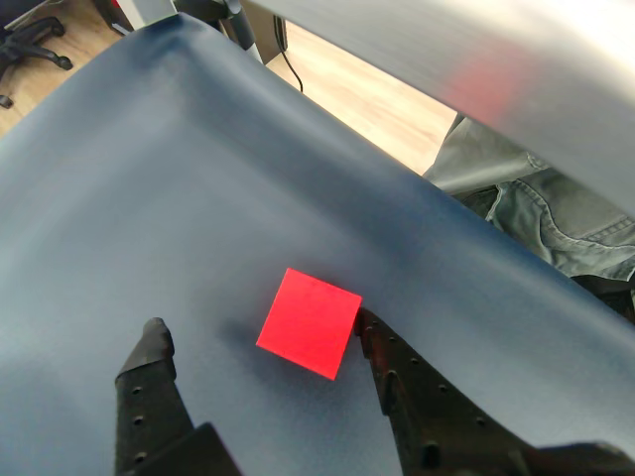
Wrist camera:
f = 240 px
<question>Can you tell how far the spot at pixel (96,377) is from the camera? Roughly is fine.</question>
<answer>Approximately 0.13 metres</answer>
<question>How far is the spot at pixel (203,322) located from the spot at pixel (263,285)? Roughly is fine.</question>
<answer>Approximately 0.04 metres</answer>
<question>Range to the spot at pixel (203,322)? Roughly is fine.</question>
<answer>Approximately 0.13 metres</answer>
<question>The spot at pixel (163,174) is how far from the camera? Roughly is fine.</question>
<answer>Approximately 0.15 metres</answer>
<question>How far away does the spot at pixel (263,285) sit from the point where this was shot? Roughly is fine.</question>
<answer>Approximately 0.14 metres</answer>
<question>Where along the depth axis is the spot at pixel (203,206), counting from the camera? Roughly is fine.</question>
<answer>Approximately 0.15 metres</answer>
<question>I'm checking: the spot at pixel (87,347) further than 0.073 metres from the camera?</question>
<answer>Yes</answer>
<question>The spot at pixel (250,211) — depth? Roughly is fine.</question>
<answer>Approximately 0.15 metres</answer>
